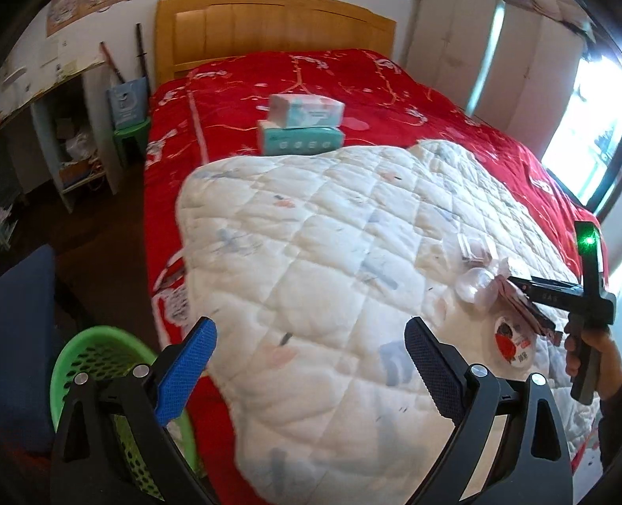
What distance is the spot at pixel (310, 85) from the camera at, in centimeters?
88.3cm
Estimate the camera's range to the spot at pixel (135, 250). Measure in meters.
0.851m
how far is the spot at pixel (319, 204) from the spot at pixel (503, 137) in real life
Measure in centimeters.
132.1cm
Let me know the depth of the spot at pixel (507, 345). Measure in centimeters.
19.6cm
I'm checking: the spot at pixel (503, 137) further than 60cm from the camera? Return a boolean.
true
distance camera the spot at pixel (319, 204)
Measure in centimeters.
30.5cm
